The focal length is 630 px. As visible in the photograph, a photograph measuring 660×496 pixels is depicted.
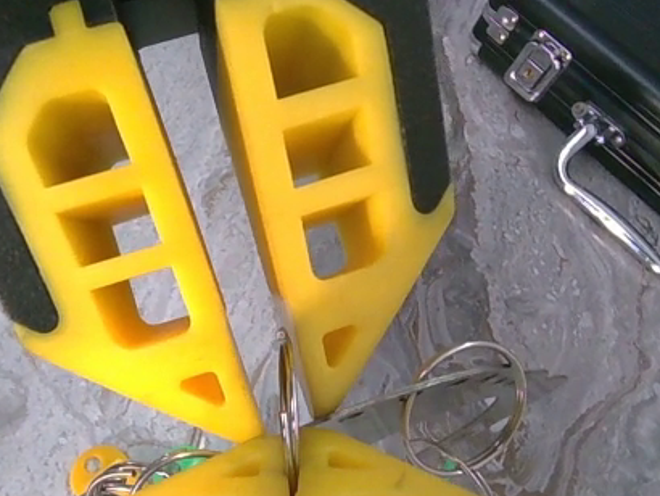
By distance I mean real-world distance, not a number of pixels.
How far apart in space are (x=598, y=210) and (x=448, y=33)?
15.5cm

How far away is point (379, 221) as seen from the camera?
86mm

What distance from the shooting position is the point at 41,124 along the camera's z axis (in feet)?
0.237

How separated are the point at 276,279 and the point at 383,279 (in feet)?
0.049

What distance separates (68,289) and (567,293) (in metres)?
0.307

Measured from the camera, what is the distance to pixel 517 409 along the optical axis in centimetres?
29.6

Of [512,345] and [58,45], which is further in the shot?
[512,345]

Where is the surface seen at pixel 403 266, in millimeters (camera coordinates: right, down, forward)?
(10, 3, 88)

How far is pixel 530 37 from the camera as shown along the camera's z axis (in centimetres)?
37.7

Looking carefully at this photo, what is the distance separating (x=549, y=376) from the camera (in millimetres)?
312

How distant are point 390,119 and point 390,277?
0.85 inches

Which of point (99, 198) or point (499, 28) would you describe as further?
point (499, 28)

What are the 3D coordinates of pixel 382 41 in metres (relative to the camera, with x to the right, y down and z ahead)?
(0.006, -0.026, 0.078)

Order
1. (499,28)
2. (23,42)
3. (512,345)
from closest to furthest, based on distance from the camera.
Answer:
1. (23,42)
2. (512,345)
3. (499,28)

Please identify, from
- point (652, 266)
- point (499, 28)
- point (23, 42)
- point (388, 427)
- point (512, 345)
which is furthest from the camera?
point (499, 28)

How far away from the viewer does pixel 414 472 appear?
0.079 meters

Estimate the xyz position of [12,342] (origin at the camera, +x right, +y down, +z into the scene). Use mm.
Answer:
(-129, 38, 248)

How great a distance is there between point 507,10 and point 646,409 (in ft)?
0.766

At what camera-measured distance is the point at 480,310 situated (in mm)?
320

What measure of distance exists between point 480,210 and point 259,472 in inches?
11.52

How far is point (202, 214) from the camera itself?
0.303 m

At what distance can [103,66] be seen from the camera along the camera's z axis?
0.233 feet

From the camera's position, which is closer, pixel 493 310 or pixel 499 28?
pixel 493 310
